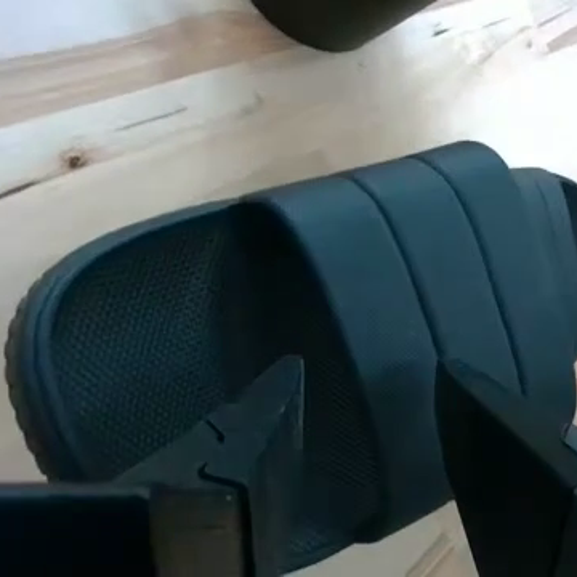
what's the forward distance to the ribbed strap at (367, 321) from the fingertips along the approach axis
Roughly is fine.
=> 1cm
